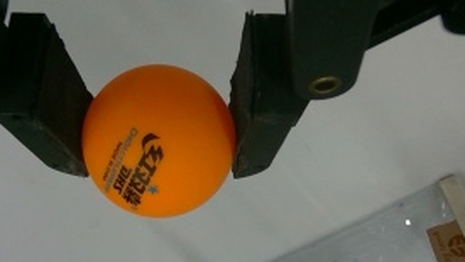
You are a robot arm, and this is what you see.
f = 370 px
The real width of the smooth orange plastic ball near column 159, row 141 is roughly 35 mm.
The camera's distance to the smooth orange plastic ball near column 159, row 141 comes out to 78 mm.
